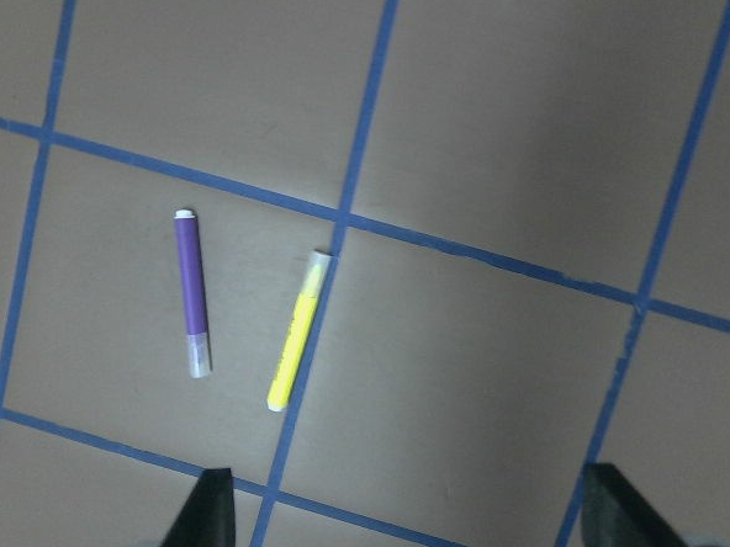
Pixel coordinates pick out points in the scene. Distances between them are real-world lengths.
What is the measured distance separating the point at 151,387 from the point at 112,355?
0.041m

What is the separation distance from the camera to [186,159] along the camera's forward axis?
0.441 metres

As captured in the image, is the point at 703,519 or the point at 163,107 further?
the point at 703,519

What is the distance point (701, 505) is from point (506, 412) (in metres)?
0.177

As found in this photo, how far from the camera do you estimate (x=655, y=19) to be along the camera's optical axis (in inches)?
16.17

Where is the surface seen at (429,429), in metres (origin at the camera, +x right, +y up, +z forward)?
(0.053, -0.127, 0.464)

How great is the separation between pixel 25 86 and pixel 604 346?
494 millimetres

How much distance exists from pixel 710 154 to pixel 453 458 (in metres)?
0.306

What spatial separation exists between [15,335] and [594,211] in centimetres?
47.5

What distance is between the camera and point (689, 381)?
1.471ft

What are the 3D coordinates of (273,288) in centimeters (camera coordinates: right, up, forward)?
(-7.3, -1.2, 45.3)

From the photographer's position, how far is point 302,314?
17.67 inches

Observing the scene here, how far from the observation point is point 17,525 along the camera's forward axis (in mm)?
494

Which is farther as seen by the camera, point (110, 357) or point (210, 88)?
point (110, 357)

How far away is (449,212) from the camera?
0.438 metres

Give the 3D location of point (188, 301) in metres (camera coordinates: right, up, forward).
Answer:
(-0.139, -0.022, 0.449)

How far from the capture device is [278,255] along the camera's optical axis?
449 millimetres

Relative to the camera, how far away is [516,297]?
44.5cm

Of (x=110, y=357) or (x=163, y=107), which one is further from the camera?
(x=110, y=357)

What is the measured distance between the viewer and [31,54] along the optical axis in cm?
43.5

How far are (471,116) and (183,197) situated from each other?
0.230m
